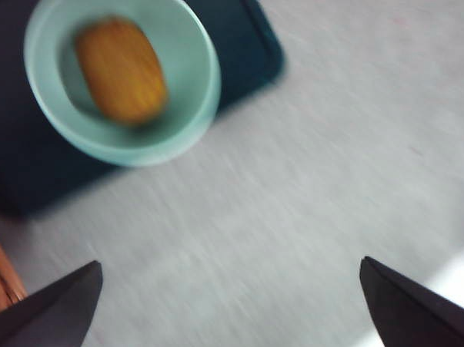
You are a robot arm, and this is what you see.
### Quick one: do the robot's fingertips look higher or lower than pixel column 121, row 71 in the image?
In the image, the robot's fingertips appear lower than pixel column 121, row 71.

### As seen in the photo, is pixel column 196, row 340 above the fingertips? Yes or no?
No.

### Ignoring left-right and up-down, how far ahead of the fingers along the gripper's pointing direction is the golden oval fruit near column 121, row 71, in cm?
Around 15.8 cm forward.

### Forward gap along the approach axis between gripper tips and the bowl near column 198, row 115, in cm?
Roughly 15.7 cm ahead of the tips.

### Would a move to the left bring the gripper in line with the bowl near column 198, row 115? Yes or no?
Yes.

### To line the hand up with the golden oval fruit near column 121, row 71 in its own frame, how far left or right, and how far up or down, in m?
Move the gripper 0.081 m to the left and 0.060 m up.

